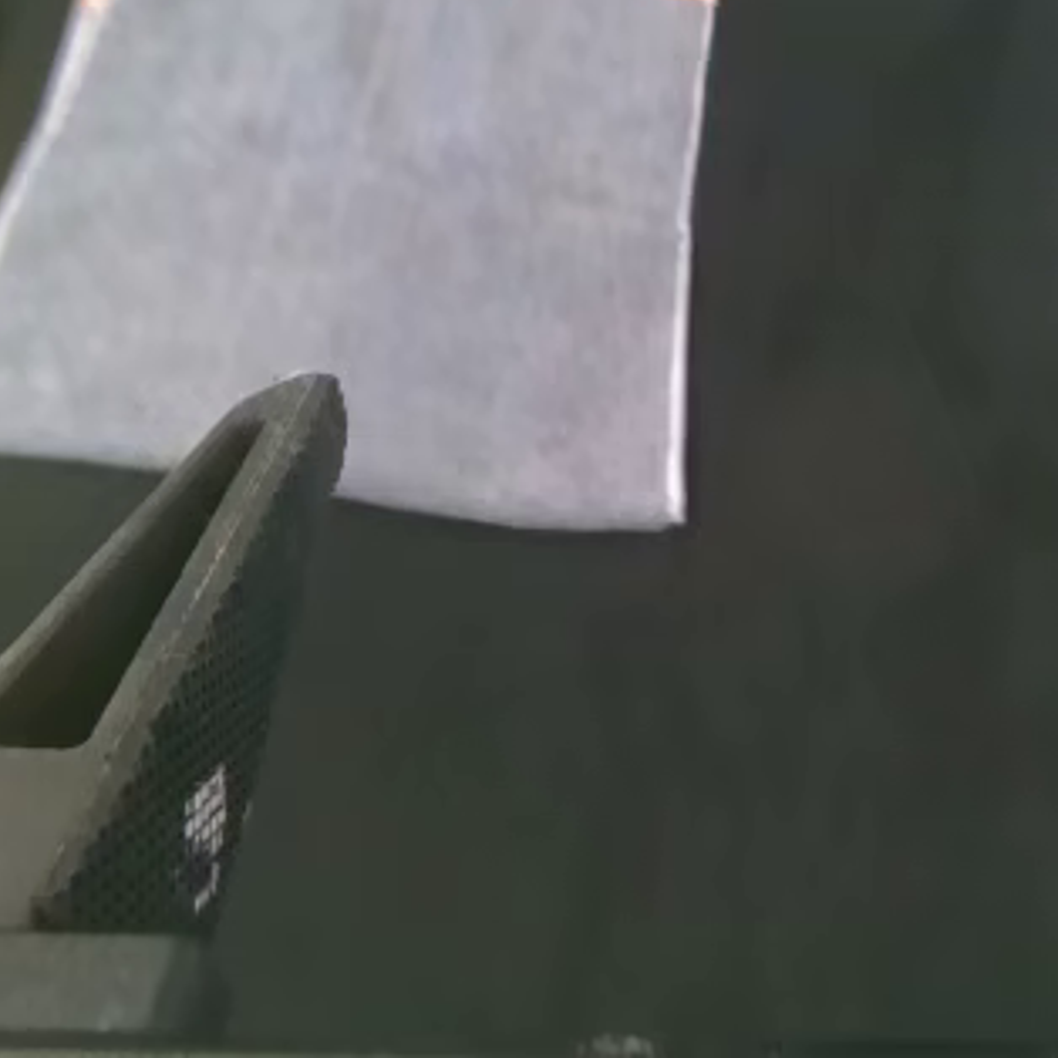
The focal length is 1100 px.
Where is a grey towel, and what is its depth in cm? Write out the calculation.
Pixel: (355, 170)
Edges: (29, 151), (686, 242)
Apparent size = sqrt((686 - 29)^2 + (242 - 151)^2) = 663 px
Actual size ≈ 31.7 cm
Depth = focal length * actual size / apparent size = 1100 * 31.7 / 663 = 52.6 cm
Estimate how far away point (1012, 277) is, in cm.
53.3
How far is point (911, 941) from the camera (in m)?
0.40
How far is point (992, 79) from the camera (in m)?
0.59
